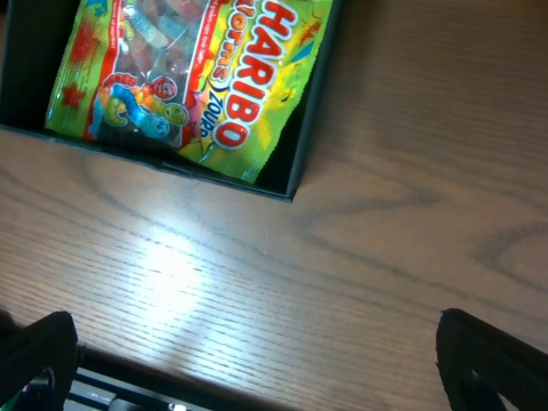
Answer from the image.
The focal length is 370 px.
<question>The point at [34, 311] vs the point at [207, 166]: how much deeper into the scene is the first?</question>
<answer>0.071 meters.</answer>
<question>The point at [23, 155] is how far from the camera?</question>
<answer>0.308 meters.</answer>
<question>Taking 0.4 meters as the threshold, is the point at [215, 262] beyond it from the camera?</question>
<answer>No.</answer>
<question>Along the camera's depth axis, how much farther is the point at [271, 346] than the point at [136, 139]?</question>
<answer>0.049 meters.</answer>
